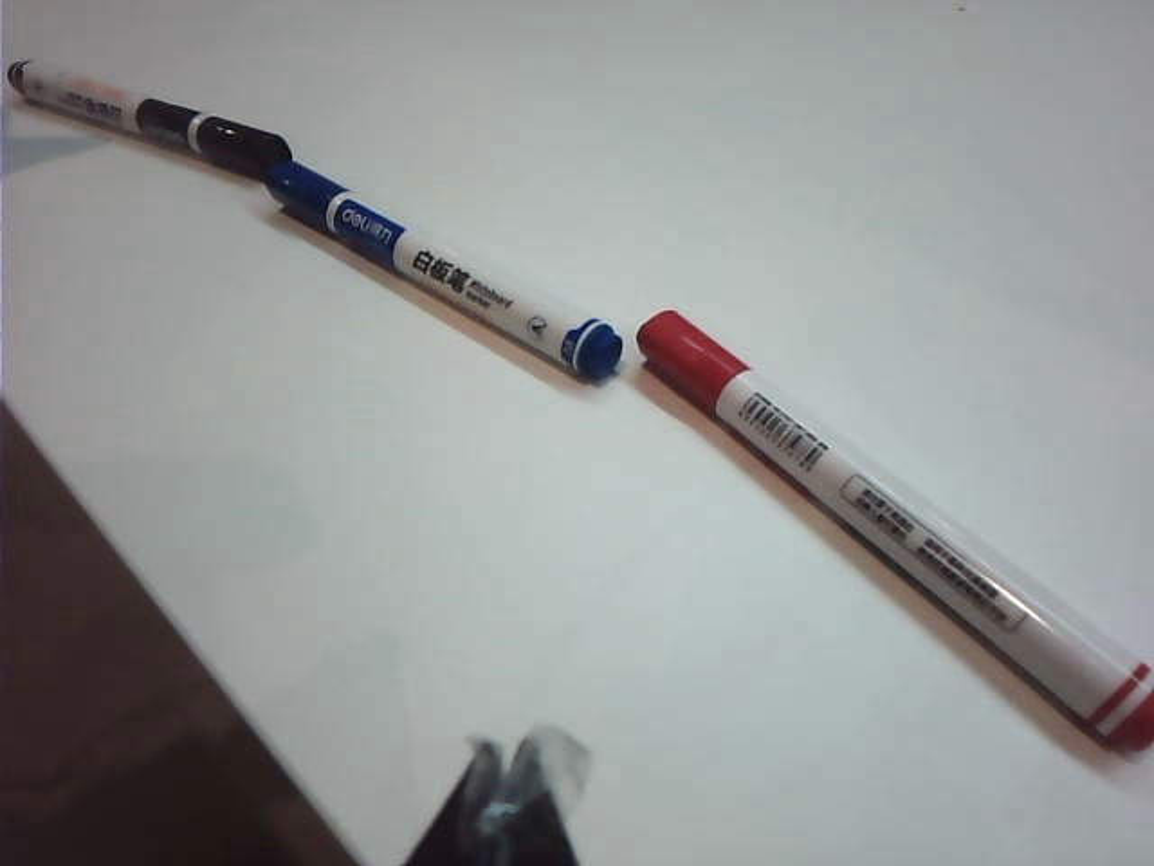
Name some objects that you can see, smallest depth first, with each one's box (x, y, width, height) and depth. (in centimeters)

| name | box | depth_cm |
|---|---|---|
| red whiteboard marker | [637, 310, 517, 441] | 15.7 |
| blue whiteboard marker | [265, 161, 357, 220] | 22.4 |
| black whiteboard marker | [7, 60, 285, 120] | 29.8 |

